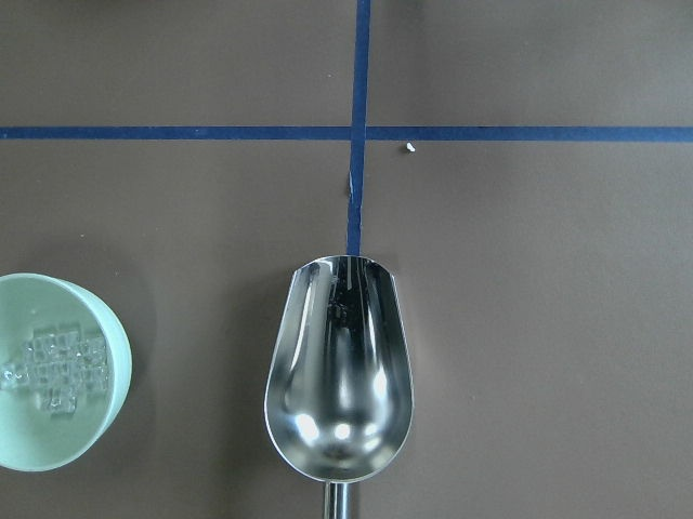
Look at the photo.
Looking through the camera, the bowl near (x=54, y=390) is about 38 centimeters away.
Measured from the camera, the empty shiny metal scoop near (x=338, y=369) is 34 centimeters away.
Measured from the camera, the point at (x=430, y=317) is 36 centimeters away.
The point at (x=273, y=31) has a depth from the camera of 37 centimeters.
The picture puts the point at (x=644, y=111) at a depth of 34 centimeters.
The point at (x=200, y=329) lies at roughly 38 centimeters from the camera.
